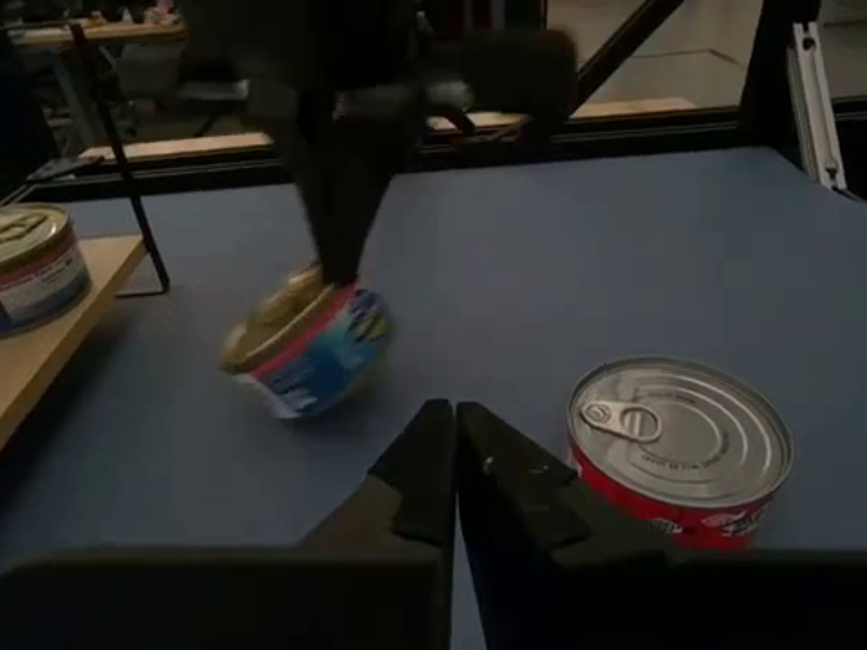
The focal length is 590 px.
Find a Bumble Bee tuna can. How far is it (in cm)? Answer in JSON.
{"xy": [306, 349], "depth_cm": 26.4}
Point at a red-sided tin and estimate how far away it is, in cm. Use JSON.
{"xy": [680, 439], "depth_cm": 23.8}
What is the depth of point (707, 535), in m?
0.22
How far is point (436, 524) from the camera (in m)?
0.06
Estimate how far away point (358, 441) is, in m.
0.29
